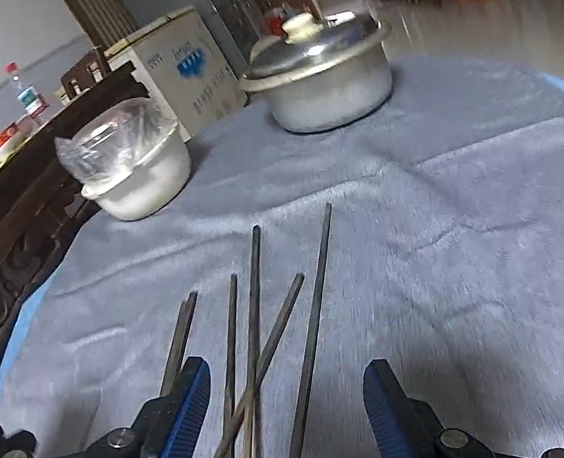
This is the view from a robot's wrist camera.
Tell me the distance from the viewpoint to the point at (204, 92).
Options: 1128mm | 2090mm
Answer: 2090mm
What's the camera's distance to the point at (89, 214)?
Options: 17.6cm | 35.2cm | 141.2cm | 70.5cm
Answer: 70.5cm
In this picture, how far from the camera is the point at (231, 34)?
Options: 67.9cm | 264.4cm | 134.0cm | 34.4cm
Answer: 264.4cm
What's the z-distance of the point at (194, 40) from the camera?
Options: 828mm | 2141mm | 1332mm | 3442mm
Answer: 2141mm
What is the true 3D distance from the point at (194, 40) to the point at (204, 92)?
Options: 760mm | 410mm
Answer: 410mm
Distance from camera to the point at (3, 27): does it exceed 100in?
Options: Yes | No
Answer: No
